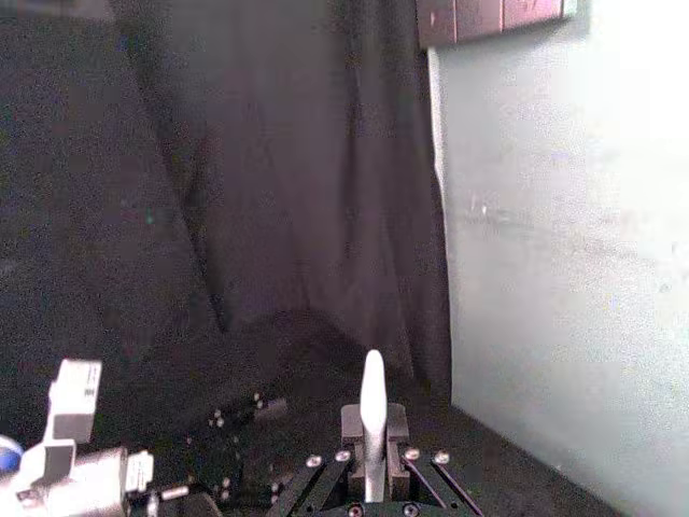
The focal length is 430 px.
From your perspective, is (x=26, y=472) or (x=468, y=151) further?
(x=468, y=151)

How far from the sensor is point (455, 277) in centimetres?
93.6

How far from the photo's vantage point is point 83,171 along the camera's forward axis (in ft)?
2.173

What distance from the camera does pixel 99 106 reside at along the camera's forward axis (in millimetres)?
642

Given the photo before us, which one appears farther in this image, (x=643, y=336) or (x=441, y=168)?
(x=441, y=168)

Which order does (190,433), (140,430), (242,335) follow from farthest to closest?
(242,335)
(140,430)
(190,433)

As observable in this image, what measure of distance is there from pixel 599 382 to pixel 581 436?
0.135 meters

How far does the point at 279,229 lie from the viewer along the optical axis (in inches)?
33.43

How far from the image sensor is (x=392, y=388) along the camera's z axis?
63.4 centimetres

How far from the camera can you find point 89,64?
0.622m

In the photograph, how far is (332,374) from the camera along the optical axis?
69.0 cm

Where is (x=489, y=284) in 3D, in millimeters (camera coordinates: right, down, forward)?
(297, 52, 864)

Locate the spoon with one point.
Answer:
(373,403)

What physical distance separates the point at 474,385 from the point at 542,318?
0.934ft

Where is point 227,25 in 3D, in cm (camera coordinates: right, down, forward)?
(-19.0, -38.3, 68.8)

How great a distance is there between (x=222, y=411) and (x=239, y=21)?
60.9 cm

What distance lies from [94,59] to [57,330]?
17.54 inches

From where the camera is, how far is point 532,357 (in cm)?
82.9
